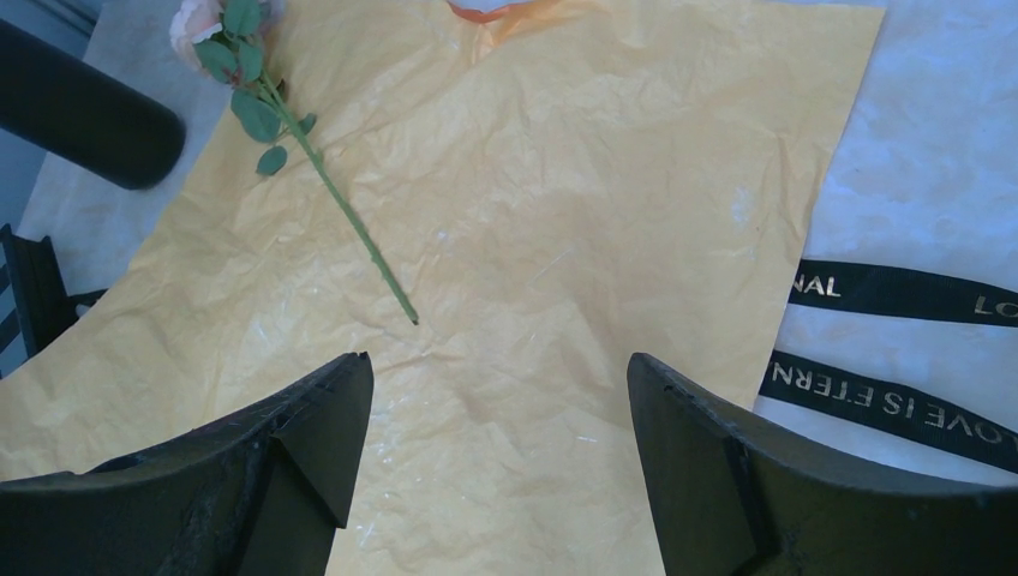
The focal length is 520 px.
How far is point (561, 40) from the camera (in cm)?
35.3
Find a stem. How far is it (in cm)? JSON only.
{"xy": [267, 87], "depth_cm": 48.0}
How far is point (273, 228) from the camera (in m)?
0.45
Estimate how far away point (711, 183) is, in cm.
30.5
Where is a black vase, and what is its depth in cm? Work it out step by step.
Pixel: (72, 111)
Edge pixels: (55, 153), (98, 71)
Size in the image = √((98 − 55)² + (153 − 71)²) = 93 px
Physical size ≈ 8.6 cm
Distance = focal length × physical size ÷ size in the image = 520 × 8.6 ÷ 93 = 48.1 cm
